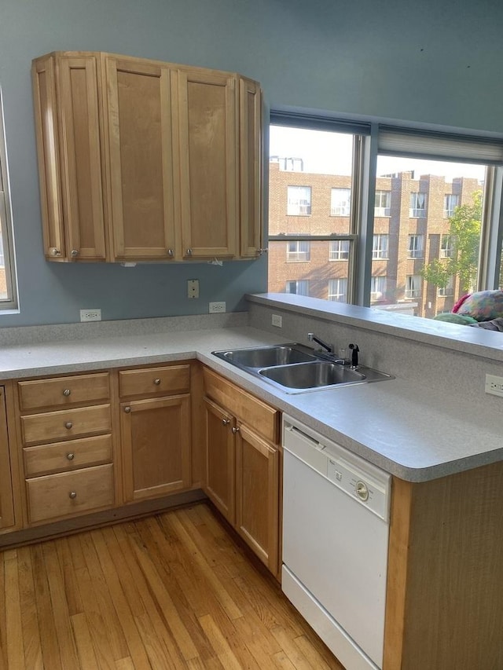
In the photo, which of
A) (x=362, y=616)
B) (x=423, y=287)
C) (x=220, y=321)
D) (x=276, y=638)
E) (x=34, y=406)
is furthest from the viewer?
(x=423, y=287)

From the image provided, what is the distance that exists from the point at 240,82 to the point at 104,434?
1.94 m

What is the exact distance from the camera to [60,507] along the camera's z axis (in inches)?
97.7

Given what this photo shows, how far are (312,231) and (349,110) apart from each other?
32.6 inches

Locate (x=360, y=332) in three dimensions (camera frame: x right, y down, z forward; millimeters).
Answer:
(503, -11, 2383)

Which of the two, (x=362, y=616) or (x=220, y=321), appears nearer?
(x=362, y=616)

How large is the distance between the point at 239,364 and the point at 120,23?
193cm

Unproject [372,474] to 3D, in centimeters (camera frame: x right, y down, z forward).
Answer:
(34, 39, 145)

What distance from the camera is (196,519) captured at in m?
2.74

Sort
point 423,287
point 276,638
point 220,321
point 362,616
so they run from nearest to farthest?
point 362,616 < point 276,638 < point 220,321 < point 423,287

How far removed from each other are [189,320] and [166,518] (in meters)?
1.17

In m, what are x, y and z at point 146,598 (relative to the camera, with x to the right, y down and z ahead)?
(-0.44, 1.10, 2.14)

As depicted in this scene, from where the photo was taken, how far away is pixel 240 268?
131 inches

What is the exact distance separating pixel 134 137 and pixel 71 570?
2.06 m

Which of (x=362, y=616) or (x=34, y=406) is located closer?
(x=362, y=616)

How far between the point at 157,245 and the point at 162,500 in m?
1.38

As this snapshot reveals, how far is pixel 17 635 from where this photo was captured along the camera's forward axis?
1.95m

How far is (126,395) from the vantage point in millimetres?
2531

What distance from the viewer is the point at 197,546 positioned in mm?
2502

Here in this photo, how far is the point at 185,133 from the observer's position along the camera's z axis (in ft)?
8.63

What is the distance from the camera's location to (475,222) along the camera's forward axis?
461 cm

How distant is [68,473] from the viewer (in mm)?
2484

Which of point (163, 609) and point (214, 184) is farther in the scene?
point (214, 184)
